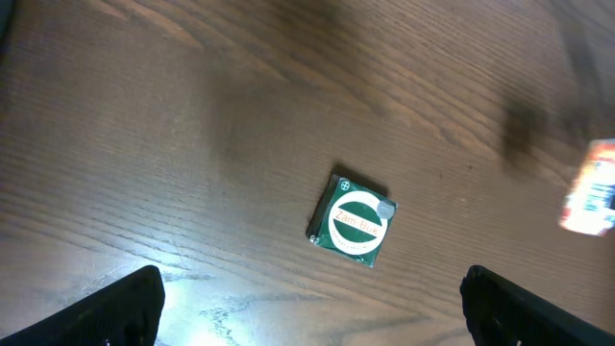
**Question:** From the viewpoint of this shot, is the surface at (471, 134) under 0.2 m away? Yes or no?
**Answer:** No

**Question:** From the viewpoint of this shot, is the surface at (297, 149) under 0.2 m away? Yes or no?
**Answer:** No

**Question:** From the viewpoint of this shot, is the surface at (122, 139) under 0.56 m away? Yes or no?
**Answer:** Yes

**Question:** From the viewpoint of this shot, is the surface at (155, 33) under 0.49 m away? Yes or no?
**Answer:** Yes

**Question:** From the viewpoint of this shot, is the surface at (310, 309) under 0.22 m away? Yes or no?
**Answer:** No

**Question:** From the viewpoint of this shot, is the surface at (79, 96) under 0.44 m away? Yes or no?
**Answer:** Yes

